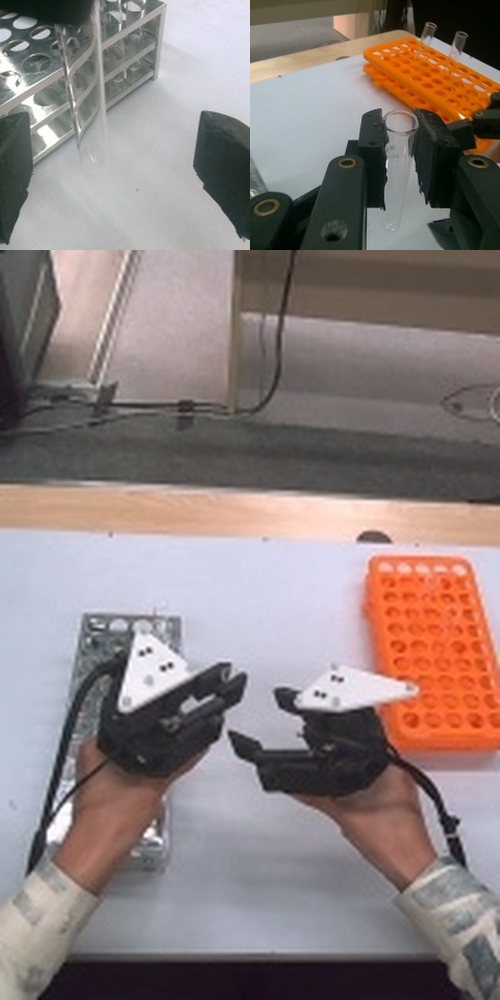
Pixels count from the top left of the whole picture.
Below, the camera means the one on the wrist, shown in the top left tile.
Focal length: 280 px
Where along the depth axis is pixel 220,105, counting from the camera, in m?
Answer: 0.248 metres
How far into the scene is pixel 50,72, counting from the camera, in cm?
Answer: 16.6 centimetres
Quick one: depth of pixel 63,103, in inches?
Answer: 7.6 inches
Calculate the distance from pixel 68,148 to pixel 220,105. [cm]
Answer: 13.5 centimetres
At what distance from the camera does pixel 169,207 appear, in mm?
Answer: 188 millimetres
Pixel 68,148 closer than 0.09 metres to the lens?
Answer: No
